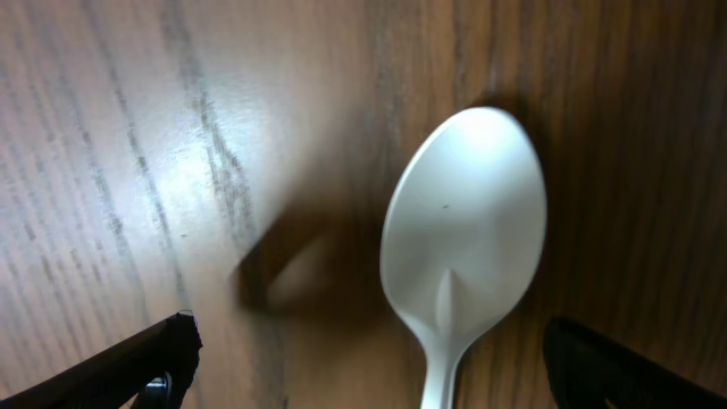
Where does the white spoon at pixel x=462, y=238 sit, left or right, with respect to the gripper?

It's right for the white spoon at pixel x=462, y=238.

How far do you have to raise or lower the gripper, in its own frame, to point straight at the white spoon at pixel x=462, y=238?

Go 1.0 inches up.

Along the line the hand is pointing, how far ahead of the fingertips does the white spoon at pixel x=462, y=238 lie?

Looks like 0.3 inches.

